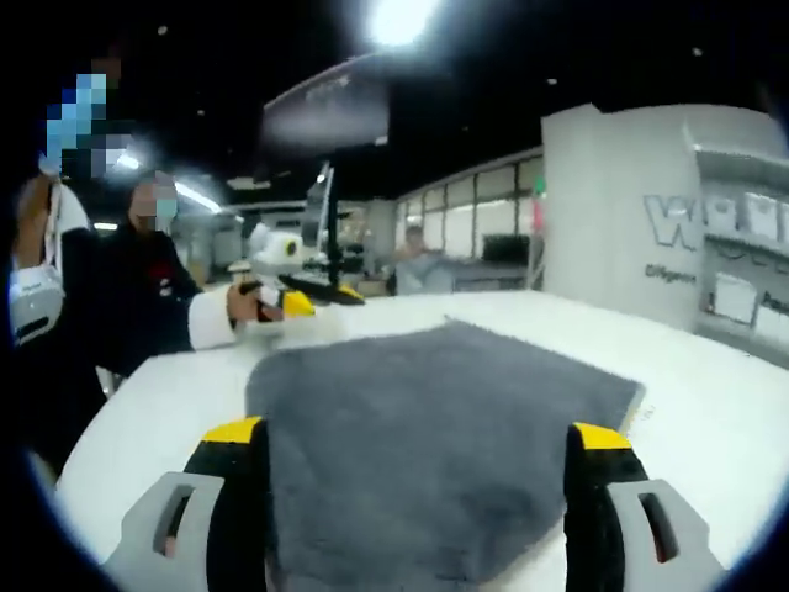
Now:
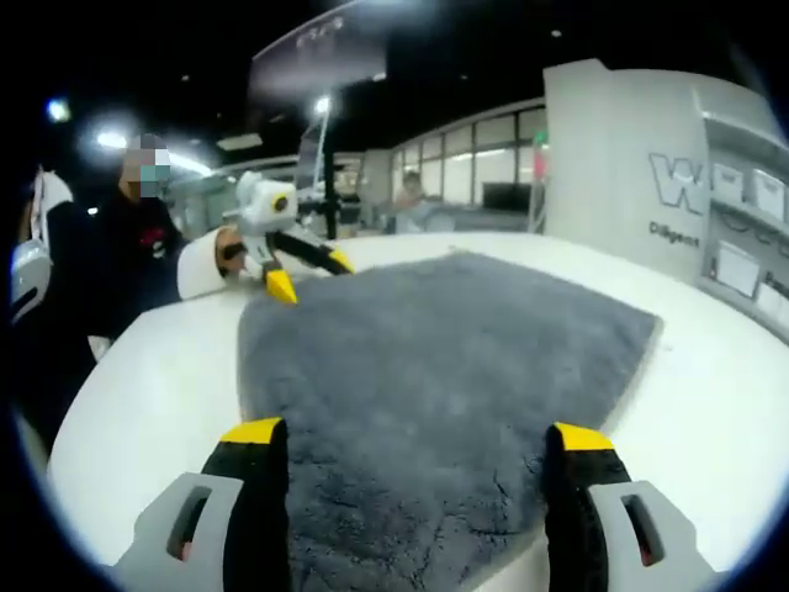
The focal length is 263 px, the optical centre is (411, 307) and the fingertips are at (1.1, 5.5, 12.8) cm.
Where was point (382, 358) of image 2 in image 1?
[373, 435]
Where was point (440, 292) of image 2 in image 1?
[431, 368]
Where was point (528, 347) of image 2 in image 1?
[508, 427]
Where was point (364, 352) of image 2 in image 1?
[357, 427]
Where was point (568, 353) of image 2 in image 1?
[548, 432]
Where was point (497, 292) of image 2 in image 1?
[486, 368]
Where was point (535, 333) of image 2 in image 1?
[517, 413]
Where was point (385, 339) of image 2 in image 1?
[376, 416]
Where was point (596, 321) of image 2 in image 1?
[576, 395]
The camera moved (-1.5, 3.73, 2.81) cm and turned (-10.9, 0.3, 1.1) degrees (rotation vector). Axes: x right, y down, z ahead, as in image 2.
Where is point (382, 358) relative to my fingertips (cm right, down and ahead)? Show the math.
Same point in image 1: (373, 435)
Lens distortion: too large to triangulate
Estimated depth ≈ 14.9 cm
Right of the camera = (x - centre x) × depth / focal length = (382 - 411) × 14.9 / 263 = -1.6 cm
Down from the camera = (y - centre y) × depth / focal length = (358 - 307) × 14.9 / 263 = 2.9 cm
From the fingertips = (right, down, depth) - fingertips = (-1.6, 2.9, 14.9) - (1.1, 5.5, 12.8) = (-2.7, -2.6, 2.1) cm
If I closed now, would that point be between the fingertips? no
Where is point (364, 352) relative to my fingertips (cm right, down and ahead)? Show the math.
Same point in image 1: (357, 427)
Lens distortion: too large to triangulate
Estimated depth ≈ 15.5 cm
Right of the camera = (x - centre x) × depth / focal length = (364 - 411) × 15.5 / 263 = -2.8 cm
Down from the camera = (y - centre y) × depth / focal length = (352 - 307) × 15.5 / 263 = 2.7 cm
From the fingertips = (right, down, depth) - fingertips = (-2.8, 2.7, 15.5) - (1.1, 5.5, 12.8) = (-3.9, -2.8, 2.7) cm
If I closed now, would that point be between the fingertips? no
